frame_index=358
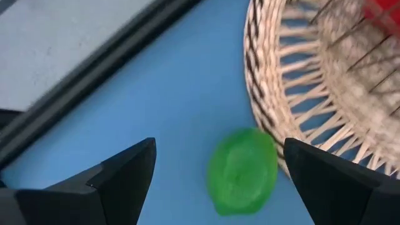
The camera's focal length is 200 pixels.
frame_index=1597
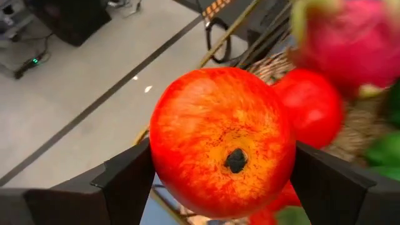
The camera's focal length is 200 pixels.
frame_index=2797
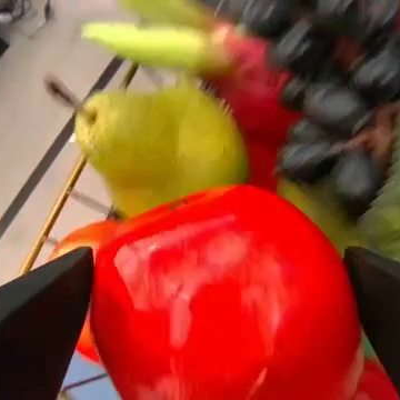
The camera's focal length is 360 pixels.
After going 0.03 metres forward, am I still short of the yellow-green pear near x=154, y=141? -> Yes.
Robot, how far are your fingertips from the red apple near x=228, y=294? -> Approximately 0.026 metres.
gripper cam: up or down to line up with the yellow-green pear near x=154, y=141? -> Up.
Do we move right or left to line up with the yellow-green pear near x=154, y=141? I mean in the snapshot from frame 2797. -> Left.
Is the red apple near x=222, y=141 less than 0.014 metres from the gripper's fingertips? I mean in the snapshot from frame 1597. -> No.
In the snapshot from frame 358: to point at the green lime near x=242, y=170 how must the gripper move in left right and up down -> Right: 0.020 metres, down: 0.035 metres.
